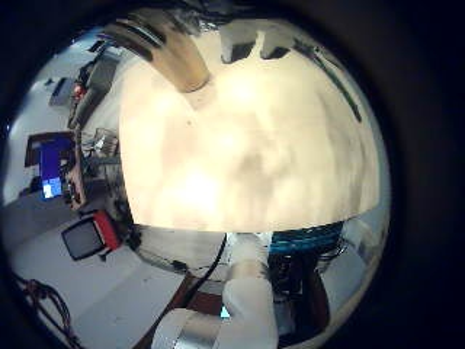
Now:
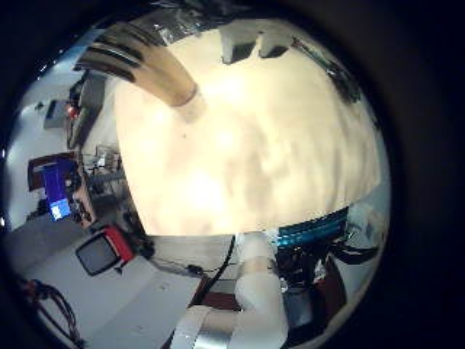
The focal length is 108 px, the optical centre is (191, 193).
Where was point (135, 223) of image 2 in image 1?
[125, 211]
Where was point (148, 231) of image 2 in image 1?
[137, 221]
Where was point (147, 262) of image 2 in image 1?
[132, 253]
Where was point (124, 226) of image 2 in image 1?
[113, 213]
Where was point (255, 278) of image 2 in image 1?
[245, 282]
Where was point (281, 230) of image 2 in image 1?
[274, 235]
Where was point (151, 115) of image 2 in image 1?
[158, 99]
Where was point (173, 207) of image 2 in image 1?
[166, 197]
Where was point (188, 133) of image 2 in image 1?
[193, 120]
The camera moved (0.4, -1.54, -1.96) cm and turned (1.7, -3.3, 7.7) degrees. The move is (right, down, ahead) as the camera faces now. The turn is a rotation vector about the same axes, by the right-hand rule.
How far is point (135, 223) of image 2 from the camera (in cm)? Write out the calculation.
In image 1: (125, 211)
Lens distortion: too large to triangulate
Estimated depth ≈ 157.6 cm
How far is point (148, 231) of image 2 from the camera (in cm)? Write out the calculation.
In image 1: (137, 221)
Lens distortion: too large to triangulate
Estimated depth ≈ 44.2 cm
